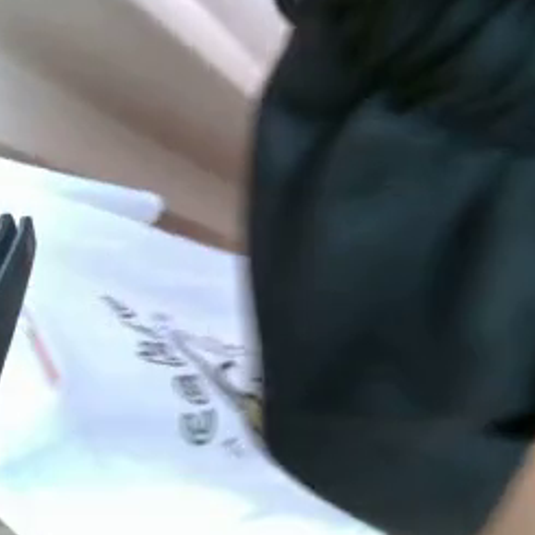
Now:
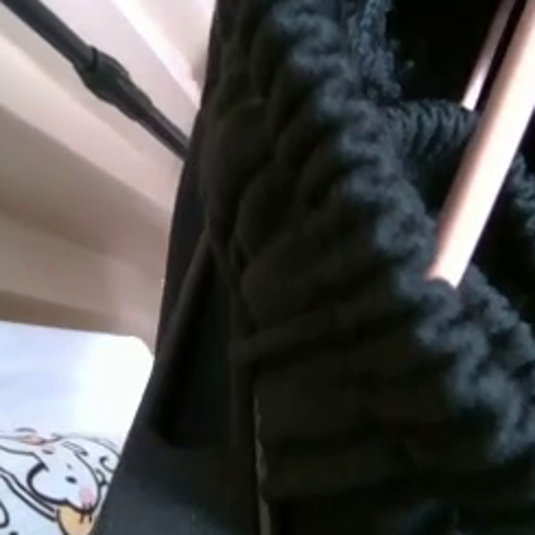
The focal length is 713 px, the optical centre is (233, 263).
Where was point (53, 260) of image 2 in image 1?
[229, 200]
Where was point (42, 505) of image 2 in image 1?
[230, 395]
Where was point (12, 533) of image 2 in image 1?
[207, 411]
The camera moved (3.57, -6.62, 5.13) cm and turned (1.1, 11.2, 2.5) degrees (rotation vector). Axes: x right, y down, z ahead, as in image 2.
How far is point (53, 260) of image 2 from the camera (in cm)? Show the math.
Same point in image 1: (229, 200)
Lens distortion: small
With the camera's turn undone = (229, 200) rotated by (-1.1, -11.2, -2.5) degrees = (85, 216)
Shift in y = 216 - 260 = -44 px
Pixels from centre = 216 - 263 = -47 px
Depth = (focal length × move down - pixels from centre × move ahead) / shift = (713 × (-6.62) - (-47) × 5.13) / (-44) = (-4720.06 - (-241.11)) / (-44) = -4478.95 / (-44) = 101.8 cm
